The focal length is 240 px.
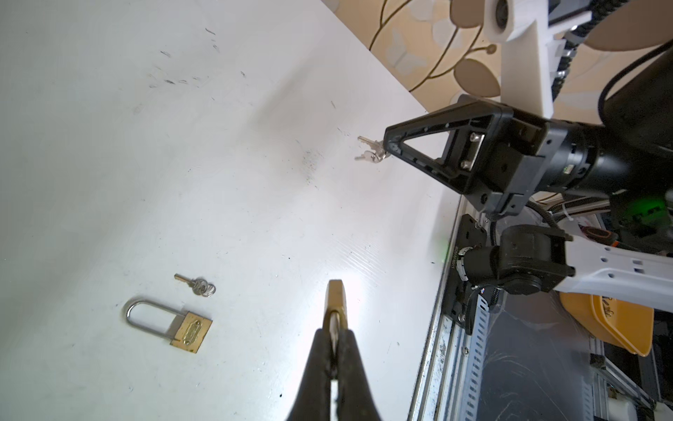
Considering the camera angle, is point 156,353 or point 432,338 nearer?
point 156,353

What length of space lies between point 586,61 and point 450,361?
0.529m

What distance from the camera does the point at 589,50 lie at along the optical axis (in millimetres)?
391

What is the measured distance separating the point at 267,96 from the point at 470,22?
401mm

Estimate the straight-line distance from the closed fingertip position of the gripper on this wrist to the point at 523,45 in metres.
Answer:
0.210

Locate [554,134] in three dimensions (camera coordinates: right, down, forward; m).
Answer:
(0.138, -0.045, 0.147)

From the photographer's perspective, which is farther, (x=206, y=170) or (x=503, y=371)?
(x=503, y=371)

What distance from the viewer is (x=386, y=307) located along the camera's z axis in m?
0.350

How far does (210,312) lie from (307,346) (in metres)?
0.119

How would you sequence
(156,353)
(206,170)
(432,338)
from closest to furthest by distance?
(156,353) → (206,170) → (432,338)

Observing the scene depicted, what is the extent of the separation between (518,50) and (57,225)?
0.403m

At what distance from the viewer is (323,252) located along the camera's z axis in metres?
0.326

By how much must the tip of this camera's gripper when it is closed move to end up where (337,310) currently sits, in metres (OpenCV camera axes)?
(0.001, -0.012, 0.004)

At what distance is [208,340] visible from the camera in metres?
0.244

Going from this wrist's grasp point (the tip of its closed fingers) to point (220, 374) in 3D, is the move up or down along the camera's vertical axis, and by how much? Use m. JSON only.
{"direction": "down", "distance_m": 0.108}

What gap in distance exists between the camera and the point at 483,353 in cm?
41.2

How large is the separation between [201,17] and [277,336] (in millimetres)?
411

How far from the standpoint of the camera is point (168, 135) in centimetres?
27.3

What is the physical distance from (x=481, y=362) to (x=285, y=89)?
0.536m

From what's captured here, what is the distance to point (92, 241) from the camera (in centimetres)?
22.3

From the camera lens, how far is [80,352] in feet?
0.665

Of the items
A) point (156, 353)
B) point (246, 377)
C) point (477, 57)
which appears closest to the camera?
point (156, 353)

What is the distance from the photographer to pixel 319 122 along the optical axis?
1.229 feet

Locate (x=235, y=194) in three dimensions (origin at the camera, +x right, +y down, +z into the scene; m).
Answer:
(-0.125, -0.019, 0.291)

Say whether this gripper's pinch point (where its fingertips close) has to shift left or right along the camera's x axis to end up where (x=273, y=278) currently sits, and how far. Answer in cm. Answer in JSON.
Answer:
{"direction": "left", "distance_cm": 7.5}

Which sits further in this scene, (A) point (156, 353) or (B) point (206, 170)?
(B) point (206, 170)

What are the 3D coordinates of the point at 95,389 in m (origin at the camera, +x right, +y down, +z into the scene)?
(-0.207, 0.144, 0.201)
